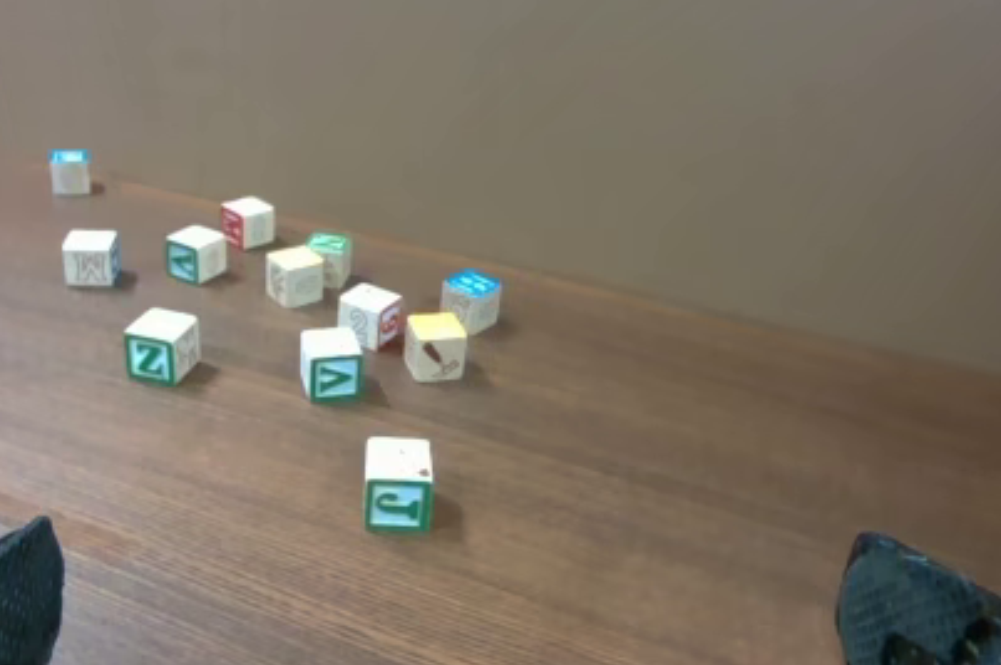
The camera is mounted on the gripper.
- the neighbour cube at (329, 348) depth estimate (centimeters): 44.5
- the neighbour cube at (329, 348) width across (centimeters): 3.4
